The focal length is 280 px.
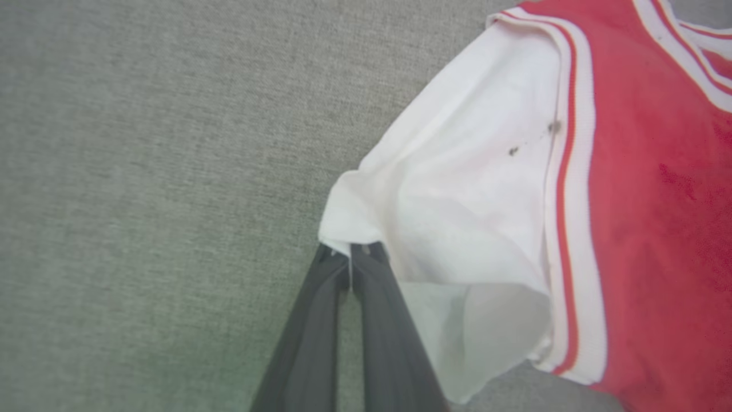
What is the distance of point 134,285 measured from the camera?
0.334ft

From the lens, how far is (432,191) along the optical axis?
0.365ft

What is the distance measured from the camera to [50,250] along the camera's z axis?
0.327 ft

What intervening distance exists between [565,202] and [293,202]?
117mm

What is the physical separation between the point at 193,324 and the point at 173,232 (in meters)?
0.035

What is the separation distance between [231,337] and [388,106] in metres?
0.111

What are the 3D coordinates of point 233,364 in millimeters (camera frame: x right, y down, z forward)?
(-50, 63, 104)

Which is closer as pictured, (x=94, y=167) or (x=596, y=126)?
(x=94, y=167)

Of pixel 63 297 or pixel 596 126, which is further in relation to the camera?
pixel 596 126

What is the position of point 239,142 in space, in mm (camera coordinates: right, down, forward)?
(-51, -22, 113)

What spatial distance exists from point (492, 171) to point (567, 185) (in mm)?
37

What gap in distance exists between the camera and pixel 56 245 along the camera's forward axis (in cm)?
10.0

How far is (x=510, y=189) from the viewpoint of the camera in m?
0.118

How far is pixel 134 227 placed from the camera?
105 millimetres

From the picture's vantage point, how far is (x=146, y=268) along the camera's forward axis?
103 millimetres

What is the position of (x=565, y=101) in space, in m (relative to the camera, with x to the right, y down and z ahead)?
(0.092, -0.044, 0.126)

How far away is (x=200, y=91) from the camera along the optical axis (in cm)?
11.4

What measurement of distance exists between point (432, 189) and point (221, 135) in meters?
0.088

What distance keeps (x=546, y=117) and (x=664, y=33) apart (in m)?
0.101

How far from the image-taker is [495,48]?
0.129 metres

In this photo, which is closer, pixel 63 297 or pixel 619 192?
pixel 63 297
